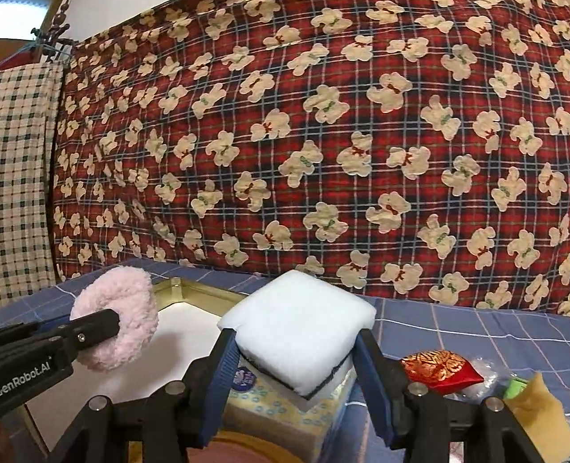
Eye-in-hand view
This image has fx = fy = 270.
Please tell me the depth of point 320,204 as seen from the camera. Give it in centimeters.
about 47.0cm
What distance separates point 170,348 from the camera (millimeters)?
about 276mm
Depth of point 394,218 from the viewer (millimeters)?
about 437mm
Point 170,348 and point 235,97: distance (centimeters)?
about 44.1cm
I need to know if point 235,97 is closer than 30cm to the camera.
nope
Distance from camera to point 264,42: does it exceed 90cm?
nope
